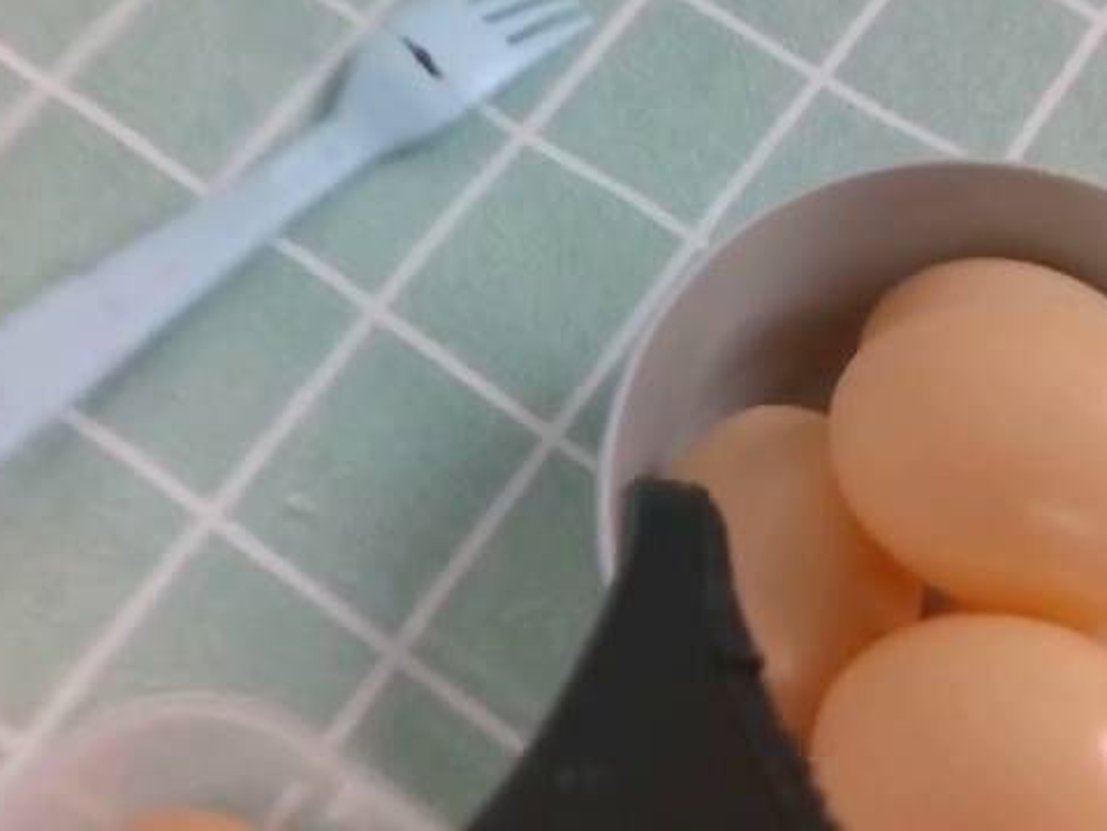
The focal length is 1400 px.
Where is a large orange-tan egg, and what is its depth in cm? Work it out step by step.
Position in the image: (1029, 450)
Edges: (1014, 612), (1065, 306)
Size in pixels = sqrt((1065 - 1014)**2 + (612 - 306)**2) = 310 px
Physical size ~ 4.4 cm
Distance from the camera = focal length * physical size / size in pixels = 1400 * 4.4 / 310 = 19.9 cm
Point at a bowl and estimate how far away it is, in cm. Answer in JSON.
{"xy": [232, 755], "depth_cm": 23.0}
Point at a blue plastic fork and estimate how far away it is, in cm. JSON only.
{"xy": [455, 45], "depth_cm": 27.6}
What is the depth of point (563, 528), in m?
0.25
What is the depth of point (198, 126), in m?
0.28
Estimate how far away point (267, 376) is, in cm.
26.2
